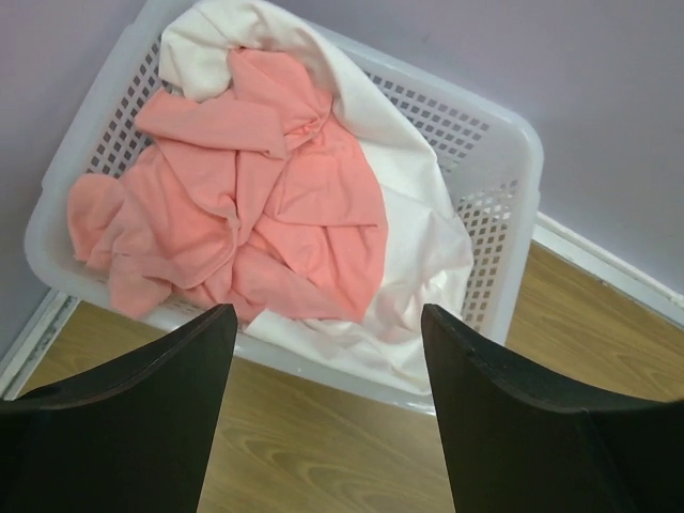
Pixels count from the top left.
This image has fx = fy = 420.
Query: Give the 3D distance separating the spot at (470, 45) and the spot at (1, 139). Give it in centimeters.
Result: Just about 33.2 centimetres.
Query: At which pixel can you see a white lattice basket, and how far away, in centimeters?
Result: (502, 160), 37.8 centimetres
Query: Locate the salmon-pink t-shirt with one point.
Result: (251, 203)
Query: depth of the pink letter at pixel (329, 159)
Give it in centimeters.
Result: I don't see any pink letter in this image.
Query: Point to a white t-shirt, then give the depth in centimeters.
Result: (412, 241), 40.3 centimetres
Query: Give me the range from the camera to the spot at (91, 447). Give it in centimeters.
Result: Maybe 6.7 centimetres.
